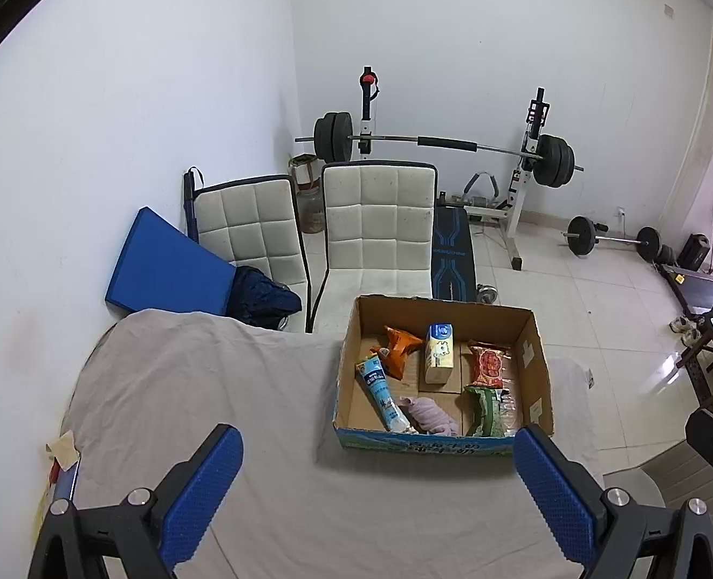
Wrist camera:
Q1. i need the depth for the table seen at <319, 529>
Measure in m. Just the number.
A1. 0.389

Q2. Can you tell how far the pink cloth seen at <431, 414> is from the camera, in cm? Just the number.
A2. 47.9

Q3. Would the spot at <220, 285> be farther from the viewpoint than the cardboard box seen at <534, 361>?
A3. Yes.

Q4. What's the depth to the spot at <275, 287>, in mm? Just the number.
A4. 1099

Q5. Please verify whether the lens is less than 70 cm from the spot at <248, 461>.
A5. Yes.

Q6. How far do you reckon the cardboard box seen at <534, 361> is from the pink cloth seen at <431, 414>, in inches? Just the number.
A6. 8.0

